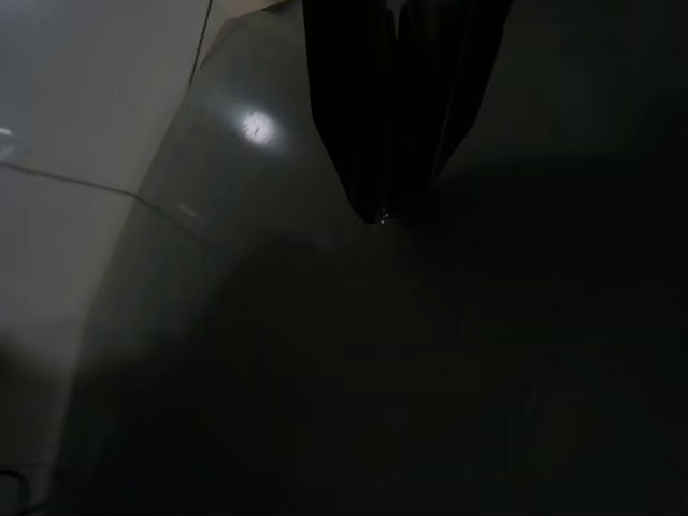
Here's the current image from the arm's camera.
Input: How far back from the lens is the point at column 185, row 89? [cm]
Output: 62.7 centimetres
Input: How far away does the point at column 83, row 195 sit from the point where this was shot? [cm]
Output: 64.2 centimetres
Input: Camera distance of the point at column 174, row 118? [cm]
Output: 63.8 centimetres
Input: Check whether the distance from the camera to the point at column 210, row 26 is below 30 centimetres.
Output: No
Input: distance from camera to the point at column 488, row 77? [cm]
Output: 7.1 centimetres
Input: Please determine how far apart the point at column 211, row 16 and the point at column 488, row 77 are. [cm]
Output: 65.9 centimetres
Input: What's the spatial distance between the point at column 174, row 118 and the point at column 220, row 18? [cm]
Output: 15.8 centimetres
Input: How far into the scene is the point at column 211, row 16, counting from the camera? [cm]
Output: 60.5 centimetres
